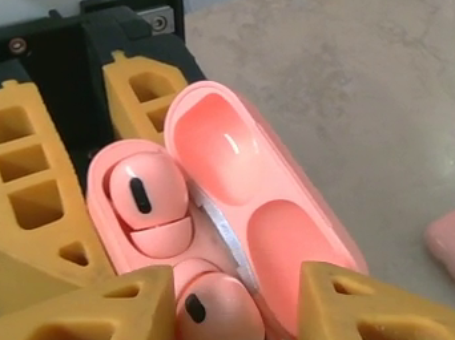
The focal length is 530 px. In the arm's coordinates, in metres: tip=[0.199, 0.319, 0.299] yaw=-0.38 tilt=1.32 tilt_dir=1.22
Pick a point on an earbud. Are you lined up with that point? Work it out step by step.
Earbud: at (212, 319)
Spot straight below the gripper: (238, 287)
Gap right in the image ~ -0.005 m
Gap up in the image ~ -0.005 m
Image right, in the arm's axes = (cos(yaw), sin(yaw)) = (cos(-0.38), sin(-0.38)) = (0.929, -0.371)
Image up, in the arm's axes = (-sin(yaw), cos(yaw)) = (0.371, 0.929)
Move = gap right * image right + gap up * image up = -0.005 * (0.929, -0.371) + (-0.005) * (0.371, 0.929) = (-0.007, -0.003) m
New position = tip + move = (0.199, 0.319) + (-0.007, -0.003) = (0.192, 0.316) m
Length of the move = sqrt((-0.007)**2 + (-0.003)**2) = 0.008 m
Lined up (within 0.02 m)? 0.008 < 0.02, so yes
